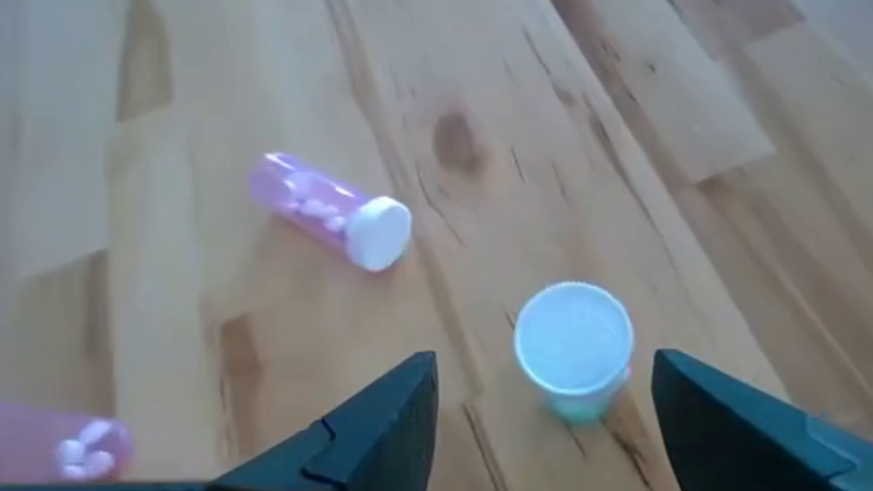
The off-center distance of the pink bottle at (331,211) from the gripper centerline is 7.4 cm left.
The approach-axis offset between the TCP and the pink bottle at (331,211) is 9.5 cm.
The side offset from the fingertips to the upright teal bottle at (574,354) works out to 0.5 cm right.
